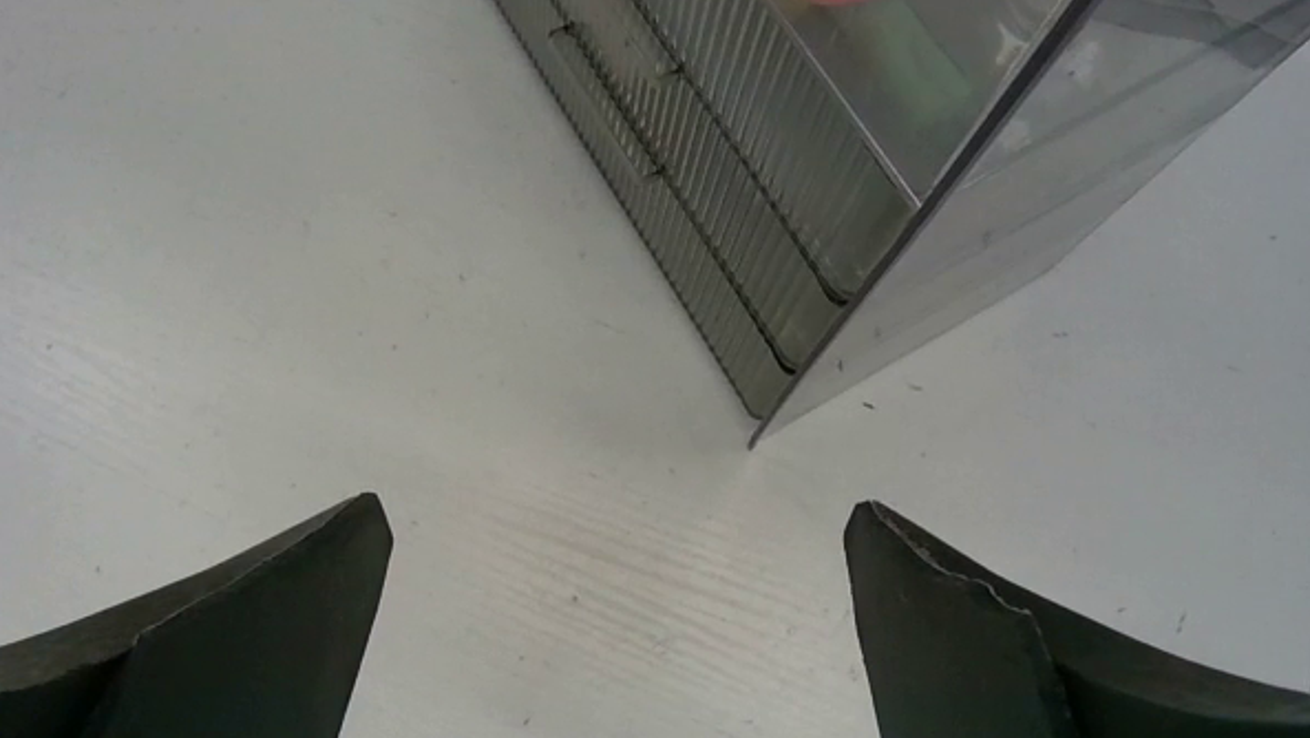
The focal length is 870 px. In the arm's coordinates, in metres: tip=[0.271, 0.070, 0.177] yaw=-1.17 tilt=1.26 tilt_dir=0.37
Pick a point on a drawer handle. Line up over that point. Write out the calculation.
Drawer handle: pixel (566, 47)
Going straight down, the gripper lands at: (589, 640)
Offset right in the picture ~ -0.017 m
Offset up in the picture ~ 0.208 m
Picture right, in the arm's axes = (cos(yaw), sin(yaw)) = (cos(-1.17), sin(-1.17)) = (0.390, -0.921)
Picture up, in the arm's axes = (-sin(yaw), cos(yaw)) = (0.921, 0.390)
Move = offset right * picture right + offset up * picture up = -0.017 * (0.390, -0.921) + 0.208 * (0.921, 0.390) = (0.185, 0.097) m
Goal = tip + move = (0.271, 0.070) + (0.185, 0.097) = (0.456, 0.167) m
Distance to move = sqrt(0.185**2 + 0.097**2) = 0.209 m
Lined up before moving (within 0.02 m)? 0.209 >= 0.02, so no
